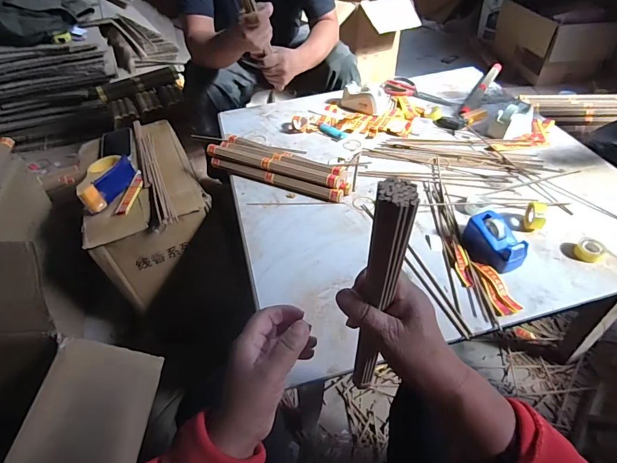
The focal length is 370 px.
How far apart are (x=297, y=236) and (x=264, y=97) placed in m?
1.083

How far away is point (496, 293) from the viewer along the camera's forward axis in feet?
1.903

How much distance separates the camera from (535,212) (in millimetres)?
650

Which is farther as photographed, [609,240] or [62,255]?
[62,255]

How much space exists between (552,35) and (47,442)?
2.188 m

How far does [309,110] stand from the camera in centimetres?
100.9

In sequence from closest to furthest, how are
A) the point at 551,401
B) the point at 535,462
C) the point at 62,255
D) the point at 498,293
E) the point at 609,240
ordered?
the point at 535,462 < the point at 498,293 < the point at 609,240 < the point at 551,401 < the point at 62,255

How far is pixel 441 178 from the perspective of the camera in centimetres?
78.0

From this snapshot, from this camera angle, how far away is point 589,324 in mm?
825

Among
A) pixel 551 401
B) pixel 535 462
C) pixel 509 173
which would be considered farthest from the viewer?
pixel 551 401

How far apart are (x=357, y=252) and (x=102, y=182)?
57.6 centimetres

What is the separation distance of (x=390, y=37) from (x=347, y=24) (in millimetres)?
281

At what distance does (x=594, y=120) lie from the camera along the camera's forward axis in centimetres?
111.5

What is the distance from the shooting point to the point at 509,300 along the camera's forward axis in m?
0.571

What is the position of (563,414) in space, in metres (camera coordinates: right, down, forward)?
(0.584, 0.420, 0.849)

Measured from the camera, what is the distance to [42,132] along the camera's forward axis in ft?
5.337

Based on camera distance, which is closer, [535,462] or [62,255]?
[535,462]

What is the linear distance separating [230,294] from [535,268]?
2.610 feet

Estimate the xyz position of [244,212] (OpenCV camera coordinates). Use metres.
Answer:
(-0.129, -0.039, 0.749)

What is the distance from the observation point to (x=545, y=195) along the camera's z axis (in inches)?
28.50

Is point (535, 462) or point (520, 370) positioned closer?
point (535, 462)

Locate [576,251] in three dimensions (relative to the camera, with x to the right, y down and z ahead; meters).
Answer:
(0.450, 0.033, 0.622)

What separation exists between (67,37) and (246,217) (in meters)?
1.369
